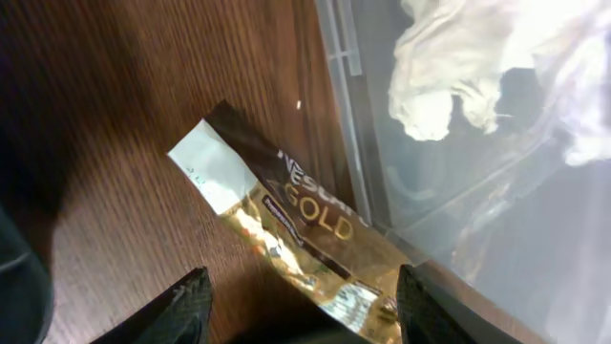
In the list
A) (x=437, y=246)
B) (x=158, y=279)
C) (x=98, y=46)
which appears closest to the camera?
(x=98, y=46)

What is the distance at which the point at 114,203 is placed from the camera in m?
0.11

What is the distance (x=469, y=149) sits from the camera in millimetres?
173

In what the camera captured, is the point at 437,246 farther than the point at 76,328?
Yes

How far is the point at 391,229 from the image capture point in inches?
6.57

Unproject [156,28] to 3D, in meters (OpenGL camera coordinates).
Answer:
(-0.048, 0.046, -0.099)

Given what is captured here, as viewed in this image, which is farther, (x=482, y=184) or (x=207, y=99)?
(x=482, y=184)

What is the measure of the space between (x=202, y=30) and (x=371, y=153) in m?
0.09

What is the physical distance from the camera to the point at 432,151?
15.9 centimetres

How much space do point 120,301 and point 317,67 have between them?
11.8cm

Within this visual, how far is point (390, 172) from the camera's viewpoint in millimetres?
154

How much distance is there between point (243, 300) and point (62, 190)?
0.08 metres

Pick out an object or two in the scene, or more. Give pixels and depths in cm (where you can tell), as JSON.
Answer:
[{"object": "small gold-brown wrapper", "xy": [285, 229], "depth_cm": 10.5}, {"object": "clear tub", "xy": [477, 210]}]

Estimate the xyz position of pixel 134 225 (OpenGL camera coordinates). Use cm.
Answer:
(-6.2, -1.9, -11.0)

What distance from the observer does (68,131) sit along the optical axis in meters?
0.09

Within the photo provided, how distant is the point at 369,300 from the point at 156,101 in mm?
107

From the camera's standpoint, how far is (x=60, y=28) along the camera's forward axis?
88 mm

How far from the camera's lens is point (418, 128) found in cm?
14.8
